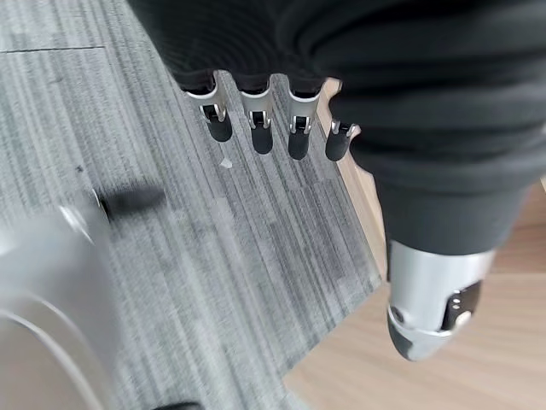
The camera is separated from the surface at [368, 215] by 31.7 inches.
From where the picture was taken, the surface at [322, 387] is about 20.2 inches away.
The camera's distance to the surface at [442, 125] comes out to 2.0 inches.
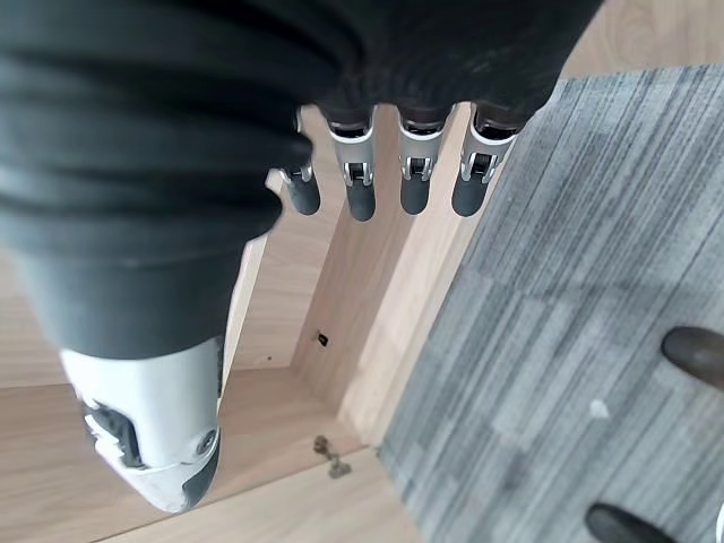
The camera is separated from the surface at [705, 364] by 18.8 inches.
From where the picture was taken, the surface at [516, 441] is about 25.4 inches away.
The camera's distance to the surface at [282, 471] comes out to 26.1 inches.
